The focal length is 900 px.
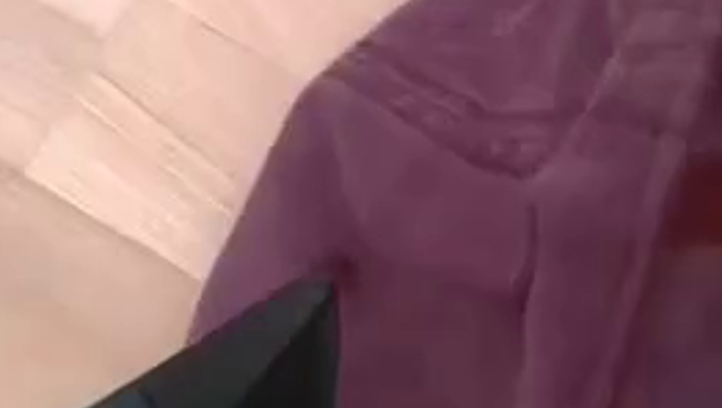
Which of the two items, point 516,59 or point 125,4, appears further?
point 125,4

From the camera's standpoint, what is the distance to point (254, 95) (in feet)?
0.689

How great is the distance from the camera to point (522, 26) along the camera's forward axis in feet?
0.554

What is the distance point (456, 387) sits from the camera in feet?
0.515

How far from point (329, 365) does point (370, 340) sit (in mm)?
68

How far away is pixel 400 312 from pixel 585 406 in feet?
0.148

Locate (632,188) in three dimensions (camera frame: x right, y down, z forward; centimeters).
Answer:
(3.8, -0.2, 12.3)

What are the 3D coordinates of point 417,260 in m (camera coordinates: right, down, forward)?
(0.011, 0.010, 0.160)

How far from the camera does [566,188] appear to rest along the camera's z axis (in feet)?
0.426

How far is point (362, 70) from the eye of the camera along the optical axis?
6.92 inches

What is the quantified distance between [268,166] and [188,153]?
0.112ft

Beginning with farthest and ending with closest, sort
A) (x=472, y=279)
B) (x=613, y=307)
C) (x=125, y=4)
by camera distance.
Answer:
(x=125, y=4), (x=472, y=279), (x=613, y=307)

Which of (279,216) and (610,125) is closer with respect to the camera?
(610,125)

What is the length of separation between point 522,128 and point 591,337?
0.142 feet

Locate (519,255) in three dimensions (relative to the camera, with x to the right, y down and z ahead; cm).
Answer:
(2.7, 0.8, 14.7)

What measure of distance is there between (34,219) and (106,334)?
0.102 ft

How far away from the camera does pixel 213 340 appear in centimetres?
8.6

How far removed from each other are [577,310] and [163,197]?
114mm

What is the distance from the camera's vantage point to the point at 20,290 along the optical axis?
21.2 centimetres

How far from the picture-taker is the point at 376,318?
6.44 inches

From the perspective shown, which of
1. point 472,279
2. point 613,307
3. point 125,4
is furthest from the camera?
point 125,4

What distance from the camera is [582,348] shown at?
0.125m
